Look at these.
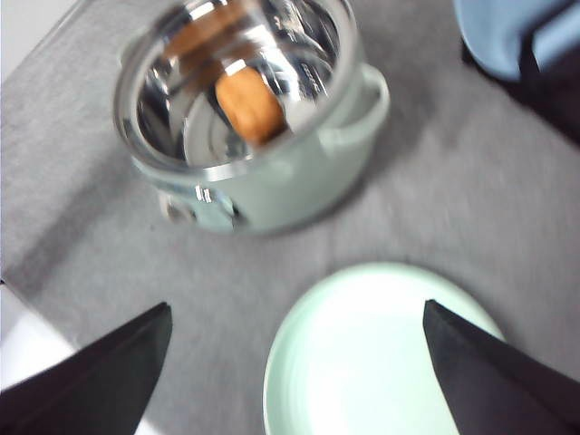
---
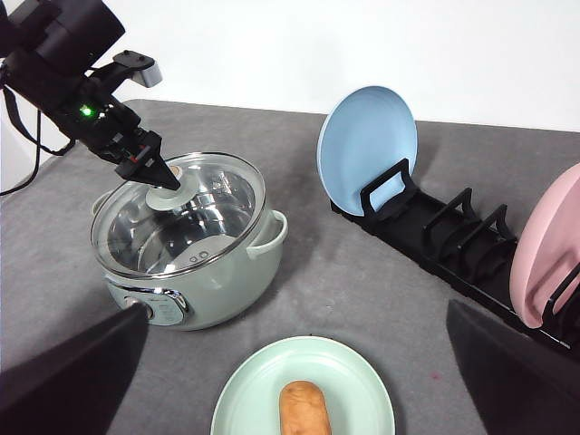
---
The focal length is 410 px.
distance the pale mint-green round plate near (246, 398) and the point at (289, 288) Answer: 16.7 cm
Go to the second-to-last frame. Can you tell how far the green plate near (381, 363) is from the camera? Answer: 34.8 cm
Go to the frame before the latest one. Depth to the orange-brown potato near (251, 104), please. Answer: 39.6 cm
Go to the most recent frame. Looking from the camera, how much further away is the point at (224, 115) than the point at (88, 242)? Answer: 25.6 cm
